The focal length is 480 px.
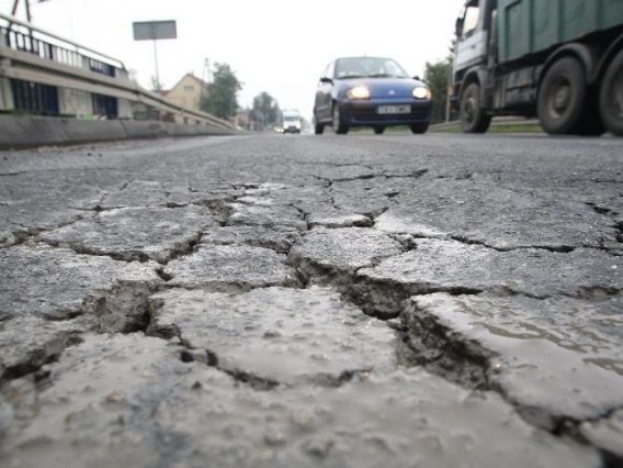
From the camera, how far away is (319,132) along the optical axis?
1213 centimetres

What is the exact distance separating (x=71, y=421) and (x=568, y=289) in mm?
995

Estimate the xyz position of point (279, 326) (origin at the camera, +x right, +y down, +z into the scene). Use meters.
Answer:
(-0.06, 0.18, 0.92)

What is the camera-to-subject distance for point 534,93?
7077mm

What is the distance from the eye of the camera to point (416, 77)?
9050 millimetres

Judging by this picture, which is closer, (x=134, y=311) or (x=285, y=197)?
(x=134, y=311)

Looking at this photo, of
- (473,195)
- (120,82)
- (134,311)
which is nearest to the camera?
(134,311)

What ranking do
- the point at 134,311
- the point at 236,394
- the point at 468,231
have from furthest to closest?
the point at 468,231, the point at 134,311, the point at 236,394

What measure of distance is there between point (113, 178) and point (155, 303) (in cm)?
213

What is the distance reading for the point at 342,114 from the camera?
28.8 feet

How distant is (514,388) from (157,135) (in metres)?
9.49

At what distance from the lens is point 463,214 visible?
1801mm

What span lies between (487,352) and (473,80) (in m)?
9.17

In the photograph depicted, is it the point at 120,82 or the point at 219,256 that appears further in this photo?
the point at 120,82

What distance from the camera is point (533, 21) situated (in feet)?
21.9

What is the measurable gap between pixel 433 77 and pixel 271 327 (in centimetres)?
3189

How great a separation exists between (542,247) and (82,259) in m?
1.30

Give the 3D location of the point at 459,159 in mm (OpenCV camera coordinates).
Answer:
(1059, -531, 3457)

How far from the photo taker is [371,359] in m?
0.80

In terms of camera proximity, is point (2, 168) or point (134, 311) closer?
point (134, 311)

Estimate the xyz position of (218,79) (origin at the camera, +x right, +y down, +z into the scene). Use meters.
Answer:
(-11.21, -18.63, 57.96)

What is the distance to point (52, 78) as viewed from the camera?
243 inches

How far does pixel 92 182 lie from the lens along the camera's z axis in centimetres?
275
